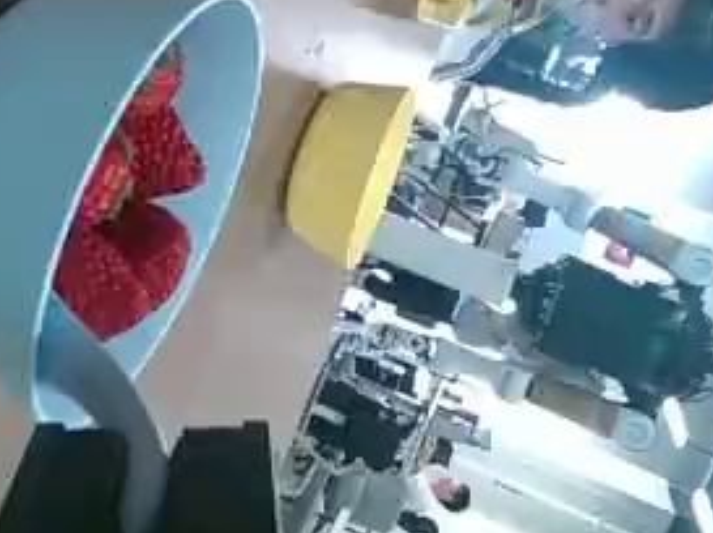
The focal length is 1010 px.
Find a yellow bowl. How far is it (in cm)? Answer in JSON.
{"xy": [346, 168], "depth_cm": 57.2}
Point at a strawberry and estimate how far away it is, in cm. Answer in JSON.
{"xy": [165, 163], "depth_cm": 28.1}
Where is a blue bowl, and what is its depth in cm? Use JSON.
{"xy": [32, 105], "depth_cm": 21.1}
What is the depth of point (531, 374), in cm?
249.1
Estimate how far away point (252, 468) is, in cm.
13.4
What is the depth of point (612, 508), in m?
6.658
